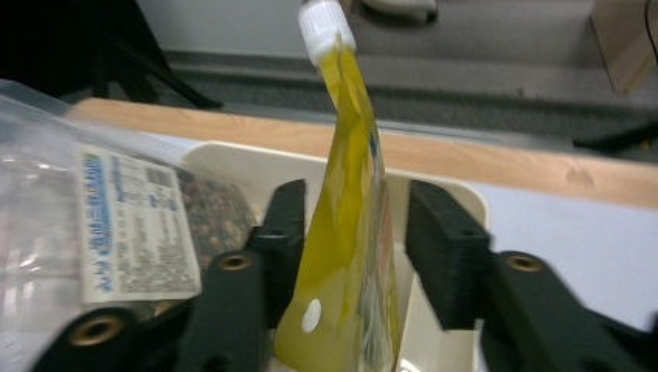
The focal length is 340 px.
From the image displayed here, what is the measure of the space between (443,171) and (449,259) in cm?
31.3

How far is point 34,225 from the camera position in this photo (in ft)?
0.47

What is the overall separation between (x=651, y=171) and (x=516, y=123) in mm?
931

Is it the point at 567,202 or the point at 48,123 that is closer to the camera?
the point at 48,123

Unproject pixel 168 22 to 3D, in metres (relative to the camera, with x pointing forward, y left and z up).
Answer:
(1.479, 0.707, 0.721)

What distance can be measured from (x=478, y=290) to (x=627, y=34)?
5.351ft

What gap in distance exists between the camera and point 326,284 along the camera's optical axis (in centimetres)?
8.1

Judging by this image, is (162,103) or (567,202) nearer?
(567,202)

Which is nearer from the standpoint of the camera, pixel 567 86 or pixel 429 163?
pixel 429 163

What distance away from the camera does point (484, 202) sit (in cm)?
21.5

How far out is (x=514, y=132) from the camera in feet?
3.81

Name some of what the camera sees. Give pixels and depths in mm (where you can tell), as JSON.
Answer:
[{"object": "clear bag", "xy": [117, 225]}, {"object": "white screw cap", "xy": [326, 27]}, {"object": "cream tub", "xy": [233, 166], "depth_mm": 290}, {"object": "yellow pouch", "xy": [349, 233], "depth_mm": 83}]

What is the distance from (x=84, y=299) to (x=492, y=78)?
1492 mm

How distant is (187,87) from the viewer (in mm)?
1392

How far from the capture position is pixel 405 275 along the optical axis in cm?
28.0

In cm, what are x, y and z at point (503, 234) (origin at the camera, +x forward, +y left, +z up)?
(29.6, -15.4, -4.4)

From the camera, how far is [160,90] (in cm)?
154.8

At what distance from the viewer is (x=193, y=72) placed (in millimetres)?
1608
